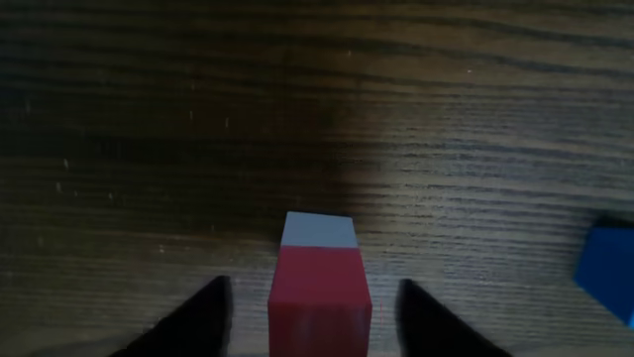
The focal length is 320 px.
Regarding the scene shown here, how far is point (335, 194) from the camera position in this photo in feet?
0.410

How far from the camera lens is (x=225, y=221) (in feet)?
0.425

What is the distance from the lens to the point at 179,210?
0.129 meters

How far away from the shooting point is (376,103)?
11.4 centimetres

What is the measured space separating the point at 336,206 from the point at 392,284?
4.4 centimetres

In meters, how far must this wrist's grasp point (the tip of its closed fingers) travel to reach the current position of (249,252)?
0.046

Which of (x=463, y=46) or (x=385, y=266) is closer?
(x=463, y=46)

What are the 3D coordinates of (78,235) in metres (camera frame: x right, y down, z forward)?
(-0.096, 0.023, 0.133)

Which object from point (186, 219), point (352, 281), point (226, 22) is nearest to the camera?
point (352, 281)

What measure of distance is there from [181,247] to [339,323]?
83mm

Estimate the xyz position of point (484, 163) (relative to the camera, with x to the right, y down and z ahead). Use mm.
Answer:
(66, -6, 120)

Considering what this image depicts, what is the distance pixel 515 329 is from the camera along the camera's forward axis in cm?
14.3

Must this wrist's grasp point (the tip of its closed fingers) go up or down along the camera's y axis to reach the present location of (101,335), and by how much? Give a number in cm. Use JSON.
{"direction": "down", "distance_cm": 3.7}

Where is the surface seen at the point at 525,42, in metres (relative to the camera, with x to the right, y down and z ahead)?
(0.072, -0.046, 0.107)

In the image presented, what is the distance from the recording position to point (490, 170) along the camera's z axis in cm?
12.1

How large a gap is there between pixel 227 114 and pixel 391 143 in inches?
2.40

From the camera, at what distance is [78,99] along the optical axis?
0.116 meters

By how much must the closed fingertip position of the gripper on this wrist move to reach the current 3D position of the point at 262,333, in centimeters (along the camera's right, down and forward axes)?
(-2.2, 3.5, 5.0)

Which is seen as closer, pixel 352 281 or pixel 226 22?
pixel 352 281

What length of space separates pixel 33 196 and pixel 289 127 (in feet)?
0.353

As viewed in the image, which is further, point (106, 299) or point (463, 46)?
point (106, 299)

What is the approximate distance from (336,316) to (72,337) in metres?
0.144

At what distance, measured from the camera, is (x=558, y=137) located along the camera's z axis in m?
0.116

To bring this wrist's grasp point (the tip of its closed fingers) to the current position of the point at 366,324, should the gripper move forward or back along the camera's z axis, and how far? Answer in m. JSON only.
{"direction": "back", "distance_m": 0.018}

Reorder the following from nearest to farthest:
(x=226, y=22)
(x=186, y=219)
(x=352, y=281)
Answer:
1. (x=352, y=281)
2. (x=226, y=22)
3. (x=186, y=219)

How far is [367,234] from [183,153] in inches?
3.08

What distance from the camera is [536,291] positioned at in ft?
0.449
